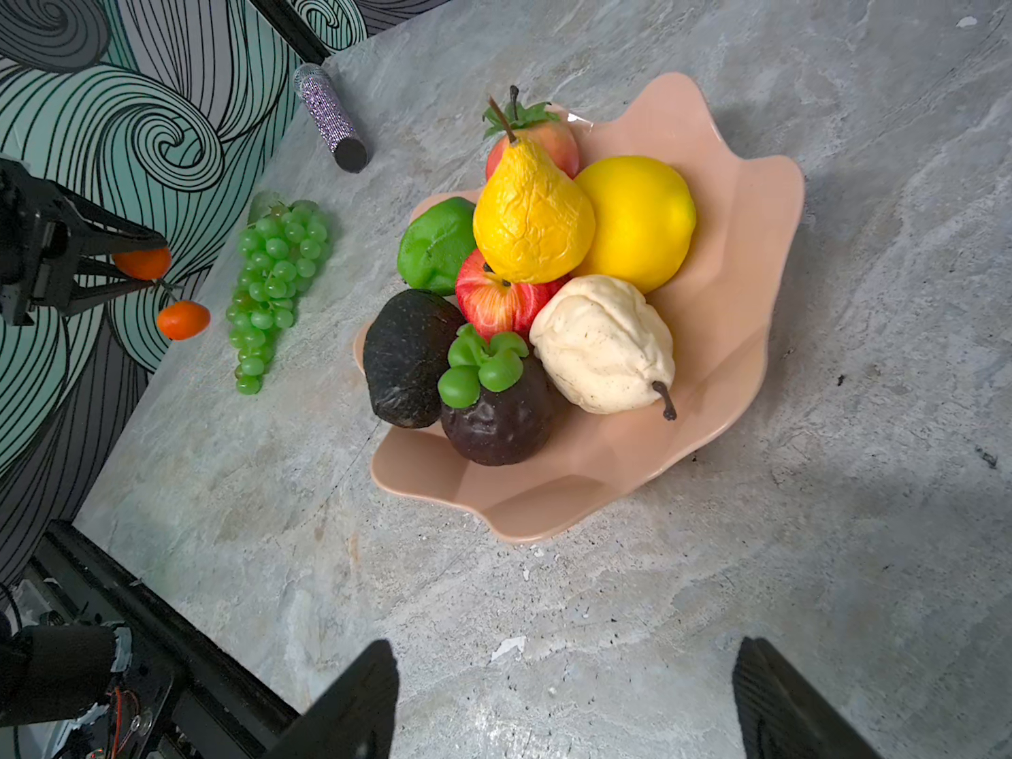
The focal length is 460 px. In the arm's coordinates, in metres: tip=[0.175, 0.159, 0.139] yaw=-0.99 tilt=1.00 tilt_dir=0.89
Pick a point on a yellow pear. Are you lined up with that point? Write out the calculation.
Yellow pear: at (533, 216)
Going straight down, the gripper lands at: (692, 654)
Offset right in the image ≈ -0.026 m
Offset up in the image ≈ 0.162 m
Image right, in the arm's axes = (cos(yaw), sin(yaw)) = (cos(-0.99), sin(-0.99)) = (0.549, -0.836)
Image up, in the arm's axes = (-sin(yaw), cos(yaw)) = (0.836, 0.549)
Move = offset right * image right + offset up * image up = -0.026 * (0.549, -0.836) + 0.162 * (0.836, 0.549) = (0.121, 0.111) m
New position = tip + move = (0.175, 0.159) + (0.121, 0.111) = (0.296, 0.270) m
Distance to move = sqrt(0.121^2 + 0.111^2) = 0.164 m
Lined up (within 0.02 m)? 0.164 >= 0.02, so no
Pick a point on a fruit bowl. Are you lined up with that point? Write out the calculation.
Fruit bowl: at (601, 455)
Going straight down, the gripper lands at: (692, 654)
Offset right in the image ≈ -0.028 m
Offset up in the image ≈ 0.083 m
Image right, in the arm's axes = (cos(yaw), sin(yaw)) = (cos(-0.99), sin(-0.99)) = (0.549, -0.836)
Image up, in the arm's axes = (-sin(yaw), cos(yaw)) = (0.836, 0.549)
Move = offset right * image right + offset up * image up = -0.028 * (0.549, -0.836) + 0.083 * (0.836, 0.549) = (0.054, 0.069) m
New position = tip + move = (0.175, 0.159) + (0.054, 0.069) = (0.229, 0.228) m
Distance to move = sqrt(0.054^2 + 0.069^2) = 0.088 m
Lined up (within 0.02 m)? 0.088 >= 0.02, so no
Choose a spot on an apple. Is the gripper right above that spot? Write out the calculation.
Apple: at (497, 304)
Going straight down, the gripper lands at: (692, 654)
Offset right in the image ≈ -0.067 m
Offset up in the image ≈ 0.155 m
Image right, in the arm's axes = (cos(yaw), sin(yaw)) = (cos(-0.99), sin(-0.99)) = (0.549, -0.836)
Image up, in the arm's axes = (-sin(yaw), cos(yaw)) = (0.836, 0.549)
Move = offset right * image right + offset up * image up = -0.067 * (0.549, -0.836) + 0.155 * (0.836, 0.549) = (0.093, 0.141) m
New position = tip + move = (0.175, 0.159) + (0.093, 0.141) = (0.268, 0.300) m
Distance to move = sqrt(0.093^2 + 0.141^2) = 0.169 m
Lined up (within 0.02 m)? 0.169 >= 0.02, so no
